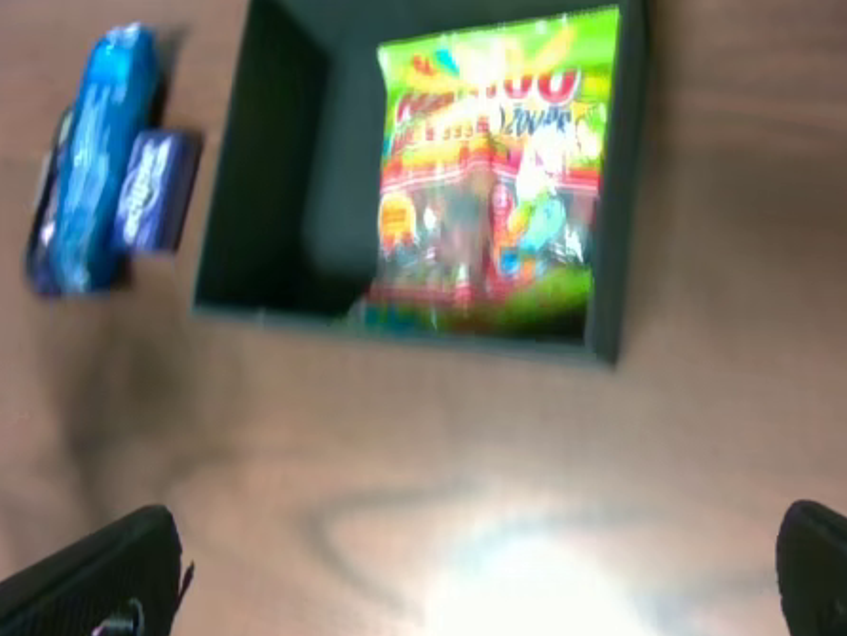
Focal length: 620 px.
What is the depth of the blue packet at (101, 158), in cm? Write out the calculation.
True size ≈ 18.0 cm
Edge pixels: (73, 292), (130, 25)
Size in the image = √((130 − 73)² + (292 − 25)²) = 273 px
Distance = focal length × true size / size in the image = 620 × 18.0 / 273 = 40.9 cm
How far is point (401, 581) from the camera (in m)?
0.328
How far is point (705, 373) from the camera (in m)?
0.295
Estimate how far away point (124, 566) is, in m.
0.081
